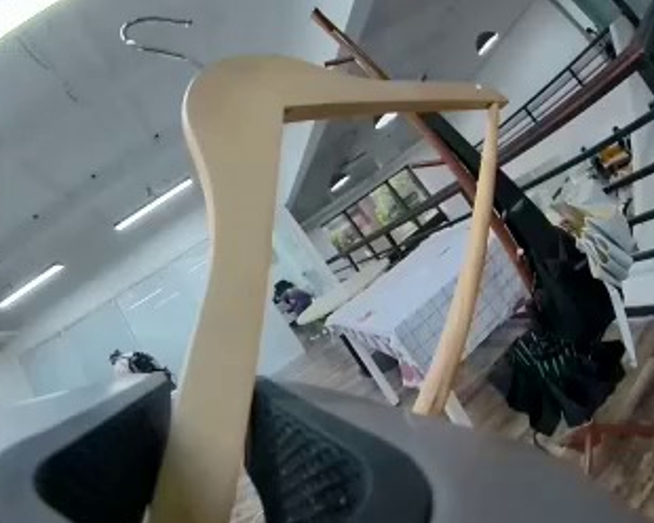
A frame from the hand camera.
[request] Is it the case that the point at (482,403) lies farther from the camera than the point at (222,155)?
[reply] yes
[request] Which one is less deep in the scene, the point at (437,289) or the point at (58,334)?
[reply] the point at (437,289)
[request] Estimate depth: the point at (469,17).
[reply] 4.76 m
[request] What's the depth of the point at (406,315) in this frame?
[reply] 1.28 m
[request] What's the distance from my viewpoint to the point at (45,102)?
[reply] 1.87 m
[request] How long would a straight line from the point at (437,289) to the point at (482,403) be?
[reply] 0.76 m
